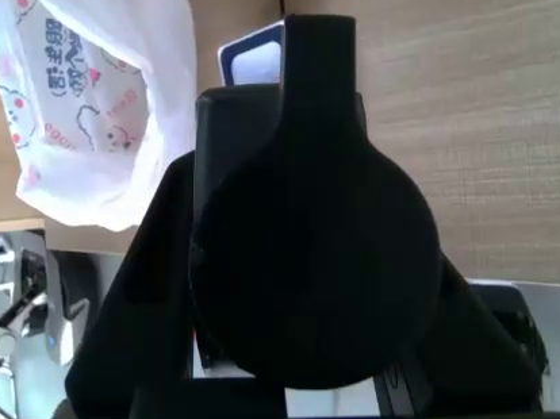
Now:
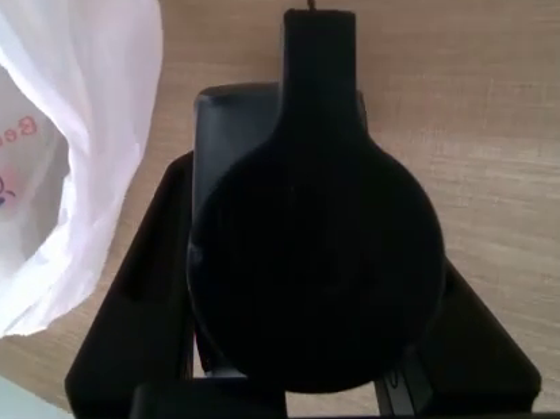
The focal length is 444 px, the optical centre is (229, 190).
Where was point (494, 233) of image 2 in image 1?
[407, 37]
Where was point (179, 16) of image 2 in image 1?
out of view
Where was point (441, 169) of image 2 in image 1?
[368, 12]
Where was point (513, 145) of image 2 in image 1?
out of view
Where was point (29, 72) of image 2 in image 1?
[114, 45]
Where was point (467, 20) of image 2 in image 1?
out of view
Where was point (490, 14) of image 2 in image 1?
out of view
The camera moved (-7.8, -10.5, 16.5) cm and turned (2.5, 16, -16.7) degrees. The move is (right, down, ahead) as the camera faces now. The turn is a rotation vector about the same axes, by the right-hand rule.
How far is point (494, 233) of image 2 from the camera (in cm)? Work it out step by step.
Match in image 1: (407, 37)
Lens distortion: small
With the camera's turn undone = (407, 37) rotated by (-2.5, -16, 16.7) degrees = (305, 104)
Disparity in x = 305 - 494 = -189 px
Pixels from centre = 305 - 229 = 76 px
Depth = (focal length · move right - pixels from centre · move ahead) / disparity = (444 · (-7.8) - 76 · 16.5) / (-189) = (-3463.2 - 1254) / (-189) = -4717.2 / (-189) = 25.0 cm
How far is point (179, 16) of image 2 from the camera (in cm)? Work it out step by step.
Match in image 1: out of view, so can't triangulate
Estimated depth ≈ 37.9 cm
